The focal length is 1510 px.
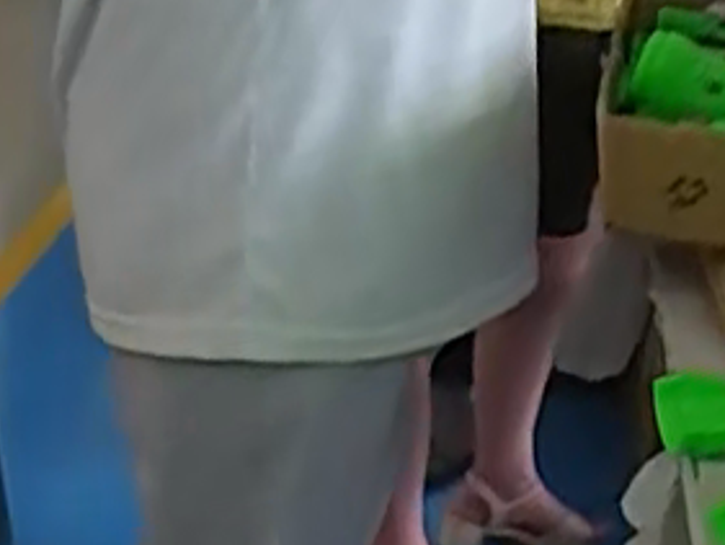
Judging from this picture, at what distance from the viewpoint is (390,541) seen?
1750mm

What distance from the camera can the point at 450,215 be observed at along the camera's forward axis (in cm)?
105.9

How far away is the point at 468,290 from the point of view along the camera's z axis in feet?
3.606

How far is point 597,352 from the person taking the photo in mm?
1256

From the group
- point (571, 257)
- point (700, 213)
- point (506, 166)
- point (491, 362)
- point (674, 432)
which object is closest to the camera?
point (674, 432)

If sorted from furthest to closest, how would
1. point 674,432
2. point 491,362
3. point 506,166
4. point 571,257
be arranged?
point 491,362
point 571,257
point 506,166
point 674,432

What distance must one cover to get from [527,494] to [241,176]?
3.662ft

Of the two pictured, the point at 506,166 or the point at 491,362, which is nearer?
the point at 506,166

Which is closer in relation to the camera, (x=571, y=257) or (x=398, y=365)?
(x=398, y=365)

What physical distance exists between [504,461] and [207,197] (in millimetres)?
1039

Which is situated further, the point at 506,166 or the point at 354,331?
the point at 506,166

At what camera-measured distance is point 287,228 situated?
3.262 feet

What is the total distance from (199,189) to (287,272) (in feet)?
0.309

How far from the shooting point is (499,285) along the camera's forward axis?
1.117 m

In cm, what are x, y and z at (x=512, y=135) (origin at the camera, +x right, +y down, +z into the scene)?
(10.3, -9.4, 104.6)

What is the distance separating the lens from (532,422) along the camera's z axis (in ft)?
6.240

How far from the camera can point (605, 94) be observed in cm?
106.9

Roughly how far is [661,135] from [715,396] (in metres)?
0.203

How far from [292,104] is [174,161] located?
0.283ft

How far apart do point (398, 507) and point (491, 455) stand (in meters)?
0.269

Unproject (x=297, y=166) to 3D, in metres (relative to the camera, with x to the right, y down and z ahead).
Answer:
(-0.041, -0.067, 0.954)

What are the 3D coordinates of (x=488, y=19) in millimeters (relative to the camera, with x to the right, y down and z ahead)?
(83, -167, 999)

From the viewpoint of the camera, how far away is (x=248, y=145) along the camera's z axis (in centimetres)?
93.1
